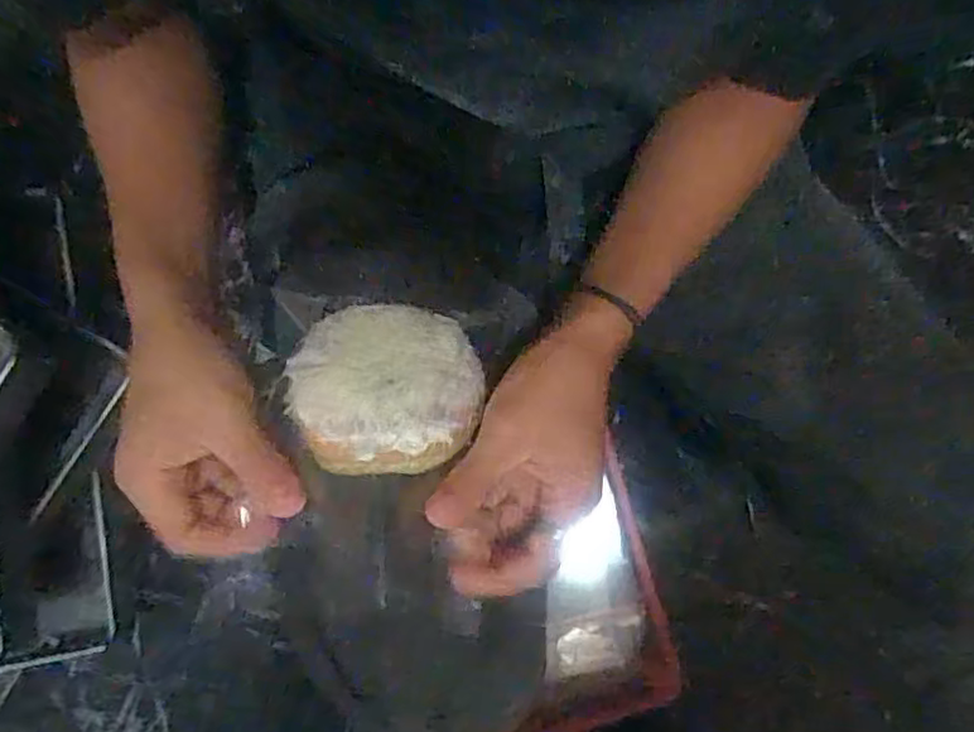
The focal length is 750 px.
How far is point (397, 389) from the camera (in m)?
0.353
